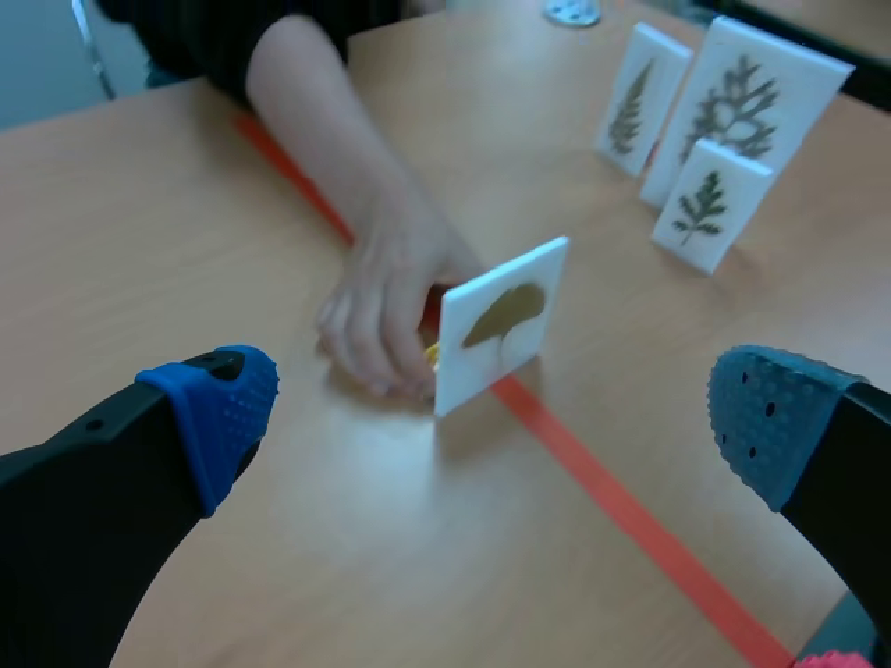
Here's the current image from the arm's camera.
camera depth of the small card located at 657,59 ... 44.2 cm
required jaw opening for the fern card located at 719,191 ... 5.7 cm
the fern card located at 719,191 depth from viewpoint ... 39.0 cm
